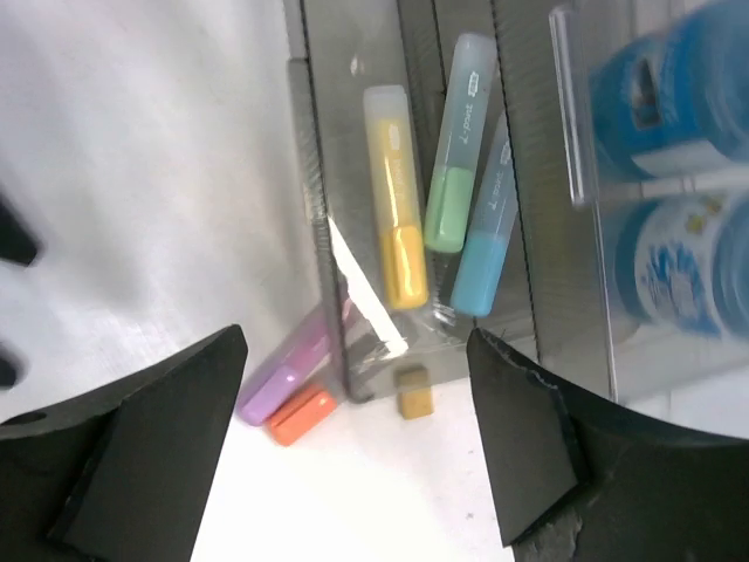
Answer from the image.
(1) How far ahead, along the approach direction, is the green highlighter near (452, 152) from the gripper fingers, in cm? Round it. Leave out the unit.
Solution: 13
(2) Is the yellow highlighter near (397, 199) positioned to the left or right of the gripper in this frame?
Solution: right
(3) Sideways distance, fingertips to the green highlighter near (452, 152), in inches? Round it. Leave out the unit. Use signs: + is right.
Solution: 2
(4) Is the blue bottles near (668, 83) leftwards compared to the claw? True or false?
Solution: false
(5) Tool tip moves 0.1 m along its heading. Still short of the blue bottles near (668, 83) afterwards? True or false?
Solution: false
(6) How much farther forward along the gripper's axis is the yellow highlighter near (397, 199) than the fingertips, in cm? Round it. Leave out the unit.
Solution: 11
